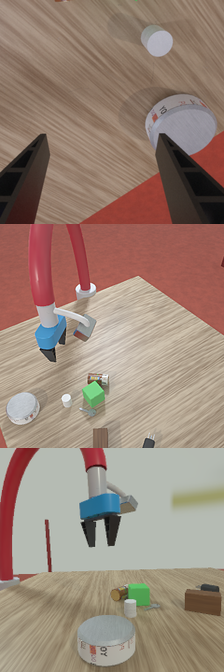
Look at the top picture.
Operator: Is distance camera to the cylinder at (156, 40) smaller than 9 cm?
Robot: No.
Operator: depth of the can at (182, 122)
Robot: 25.7 cm.
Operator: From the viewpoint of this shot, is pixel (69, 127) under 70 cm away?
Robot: Yes.
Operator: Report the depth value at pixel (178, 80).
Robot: 26.5 cm.
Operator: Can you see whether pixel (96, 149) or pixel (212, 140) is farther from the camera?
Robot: Pixel (212, 140).
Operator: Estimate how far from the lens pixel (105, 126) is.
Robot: 29.4 cm.
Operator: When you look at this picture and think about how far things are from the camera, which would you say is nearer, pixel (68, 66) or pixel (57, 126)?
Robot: Pixel (68, 66).
